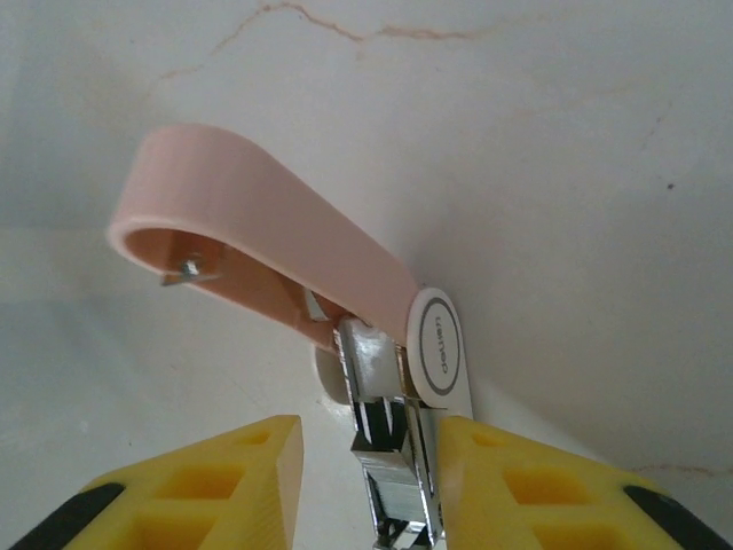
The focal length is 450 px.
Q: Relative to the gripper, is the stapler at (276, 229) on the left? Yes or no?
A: yes
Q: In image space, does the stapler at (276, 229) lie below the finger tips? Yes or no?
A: no
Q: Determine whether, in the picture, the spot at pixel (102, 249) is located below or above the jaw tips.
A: above
